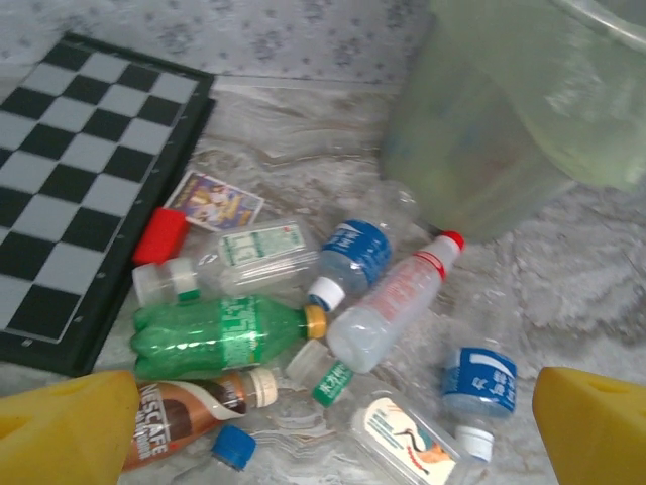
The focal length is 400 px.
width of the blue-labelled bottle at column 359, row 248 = 6.3 centimetres
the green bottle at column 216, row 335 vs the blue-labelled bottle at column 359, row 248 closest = the green bottle
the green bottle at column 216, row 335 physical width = 5.9 centimetres
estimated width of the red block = 3.6 centimetres
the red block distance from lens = 37.7 centimetres
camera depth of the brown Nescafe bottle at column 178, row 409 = 28.9 centimetres
